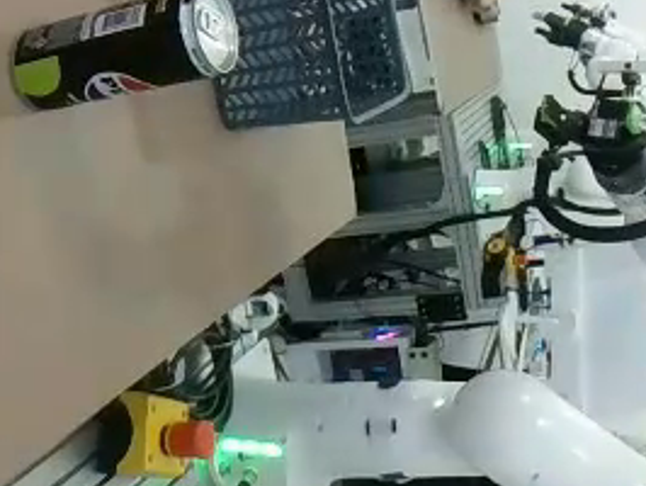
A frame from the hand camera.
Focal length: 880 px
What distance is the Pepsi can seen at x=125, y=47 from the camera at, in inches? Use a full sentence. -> Relative to the camera, the Pepsi can seen at x=125, y=47 sits at a depth of 19.6 in.
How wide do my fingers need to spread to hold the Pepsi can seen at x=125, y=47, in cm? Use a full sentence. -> The Pepsi can seen at x=125, y=47 is roughly 5.6 cm across.
